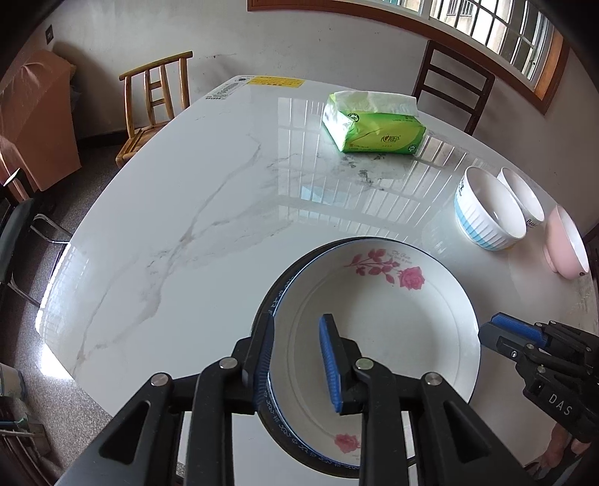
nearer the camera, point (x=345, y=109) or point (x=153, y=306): Point (x=153, y=306).
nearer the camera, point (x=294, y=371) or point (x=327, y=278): Point (x=294, y=371).
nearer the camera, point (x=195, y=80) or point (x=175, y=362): Point (x=175, y=362).
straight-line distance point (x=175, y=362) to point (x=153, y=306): 5.7cm.
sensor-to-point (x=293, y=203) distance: 24.5cm.
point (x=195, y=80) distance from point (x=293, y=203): 127.1cm.
